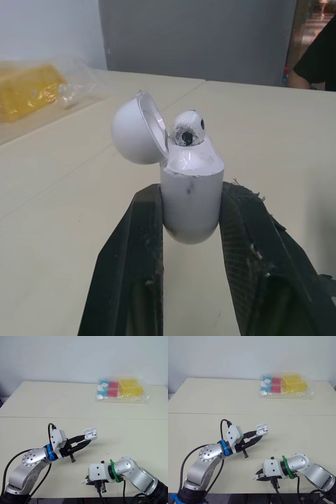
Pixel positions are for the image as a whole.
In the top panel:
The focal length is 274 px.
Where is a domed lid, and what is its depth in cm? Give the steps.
Pixel: (136, 129)
Endpoints: (123, 105), (157, 161)
Size in pixels = sqrt((157 - 123)**2 + (161 - 105)**2) = 66 px
True size ~ 2.0 cm
Distance = focal length * true size / size in pixels = 274 * 2.0 / 66 = 8.3 cm
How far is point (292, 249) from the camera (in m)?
0.06
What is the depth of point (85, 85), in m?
0.56
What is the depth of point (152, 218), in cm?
7.1
